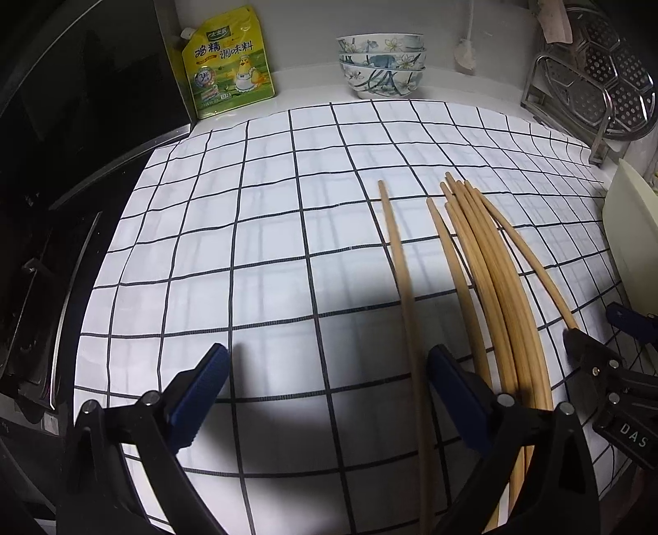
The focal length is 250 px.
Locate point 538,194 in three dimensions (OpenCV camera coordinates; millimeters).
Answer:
(213, -83, 178)

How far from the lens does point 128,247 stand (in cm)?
16.1

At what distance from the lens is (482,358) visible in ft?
0.36

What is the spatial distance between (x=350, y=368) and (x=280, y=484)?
0.07 meters

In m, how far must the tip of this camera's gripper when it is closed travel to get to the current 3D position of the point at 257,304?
0.04

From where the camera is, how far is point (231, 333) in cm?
12.7

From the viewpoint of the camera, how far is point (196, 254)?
15.6 cm

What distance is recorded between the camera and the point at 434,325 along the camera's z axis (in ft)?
0.41

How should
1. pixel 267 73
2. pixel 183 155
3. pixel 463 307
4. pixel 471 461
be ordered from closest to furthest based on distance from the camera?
pixel 471 461, pixel 463 307, pixel 183 155, pixel 267 73

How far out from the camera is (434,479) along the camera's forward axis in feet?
0.27

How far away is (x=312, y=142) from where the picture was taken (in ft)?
0.70

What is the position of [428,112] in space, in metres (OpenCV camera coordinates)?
(0.117, -0.192, 0.233)

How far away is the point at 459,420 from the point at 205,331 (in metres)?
0.13

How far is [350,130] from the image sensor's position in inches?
8.76

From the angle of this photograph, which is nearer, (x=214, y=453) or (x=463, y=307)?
(x=214, y=453)

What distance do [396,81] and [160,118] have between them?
1.089 feet

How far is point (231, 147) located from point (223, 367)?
214mm

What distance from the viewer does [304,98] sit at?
0.30 meters

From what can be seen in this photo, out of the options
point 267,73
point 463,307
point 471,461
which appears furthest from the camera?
point 267,73

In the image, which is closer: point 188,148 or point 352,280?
point 352,280

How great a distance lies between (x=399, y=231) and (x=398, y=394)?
10.0cm

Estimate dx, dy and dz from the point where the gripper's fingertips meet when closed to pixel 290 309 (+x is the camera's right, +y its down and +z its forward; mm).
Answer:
(-20, -17, 2)

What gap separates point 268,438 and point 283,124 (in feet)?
0.89

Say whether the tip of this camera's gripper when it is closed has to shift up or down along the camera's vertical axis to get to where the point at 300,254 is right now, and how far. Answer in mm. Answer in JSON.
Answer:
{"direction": "up", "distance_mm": 48}

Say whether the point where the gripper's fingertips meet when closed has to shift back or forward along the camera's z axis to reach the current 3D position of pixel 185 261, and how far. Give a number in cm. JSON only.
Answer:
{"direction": "forward", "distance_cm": 2.2}

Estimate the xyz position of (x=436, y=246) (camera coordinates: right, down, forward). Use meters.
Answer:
(0.069, -0.019, 0.149)

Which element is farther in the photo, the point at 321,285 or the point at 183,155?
the point at 183,155
